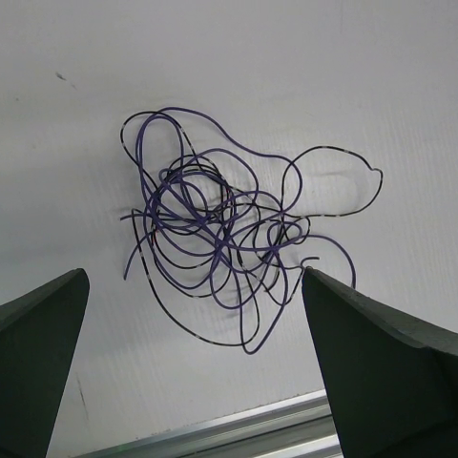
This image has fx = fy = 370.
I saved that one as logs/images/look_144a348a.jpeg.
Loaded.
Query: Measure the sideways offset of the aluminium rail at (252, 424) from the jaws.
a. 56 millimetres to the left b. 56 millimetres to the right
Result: b
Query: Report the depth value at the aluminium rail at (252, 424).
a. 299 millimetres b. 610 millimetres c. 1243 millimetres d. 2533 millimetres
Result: a
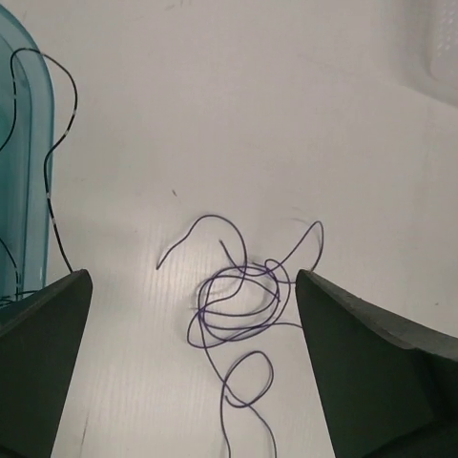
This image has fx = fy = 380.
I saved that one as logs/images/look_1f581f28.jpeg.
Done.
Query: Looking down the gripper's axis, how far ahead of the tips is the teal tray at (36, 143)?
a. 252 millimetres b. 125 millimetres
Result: b
